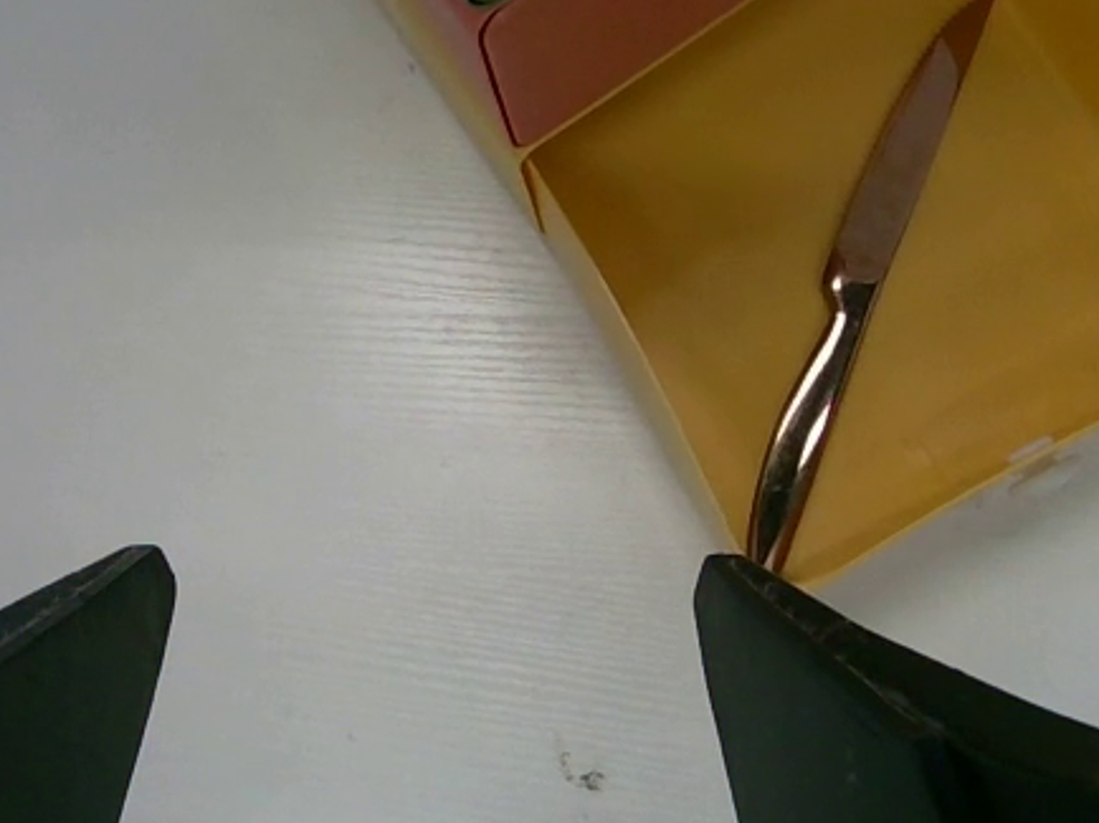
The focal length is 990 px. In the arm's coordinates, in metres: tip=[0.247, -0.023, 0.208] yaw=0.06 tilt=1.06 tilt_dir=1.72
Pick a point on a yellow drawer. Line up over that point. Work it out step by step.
Yellow drawer: at (1087, 140)
Spot straight below the gripper: (537, 607)
Error right in the image ≈ 0.188 m
Error up in the image ≈ 0.157 m
Image right, in the arm's axes = (cos(yaw), sin(yaw)) = (cos(0.06), sin(0.06)) = (0.998, 0.060)
Image up, in the arm's axes = (-sin(yaw), cos(yaw)) = (-0.060, 0.998)
Move = error right × image right + error up × image up = 0.188 × (0.998, 0.060) + 0.157 × (-0.060, 0.998) = (0.178, 0.168) m
New position = tip + move = (0.247, -0.023) + (0.178, 0.168) = (0.425, 0.145) m
Distance to move = √(0.178² + 0.168²) = 0.245 m
Lined up before the move (within 0.02 m)? 0.245 ≥ 0.02, so no
